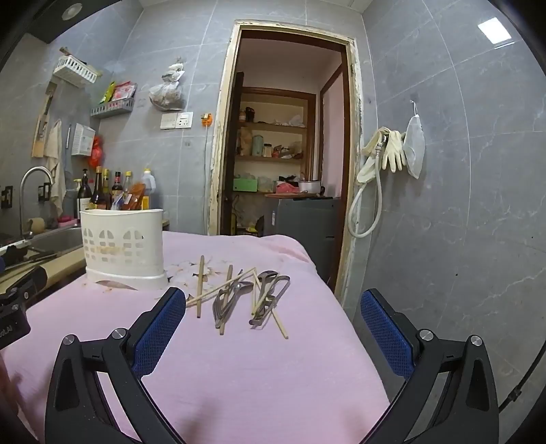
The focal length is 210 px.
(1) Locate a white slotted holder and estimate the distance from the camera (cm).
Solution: <123, 246>, 27.6 cm
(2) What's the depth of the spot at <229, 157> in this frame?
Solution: 174.9 cm
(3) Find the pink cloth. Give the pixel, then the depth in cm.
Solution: <259, 376>, 16.4 cm
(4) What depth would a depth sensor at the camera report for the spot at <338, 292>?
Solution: 116.4 cm
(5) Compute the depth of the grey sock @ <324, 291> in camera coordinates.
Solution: I can't spot any grey sock.
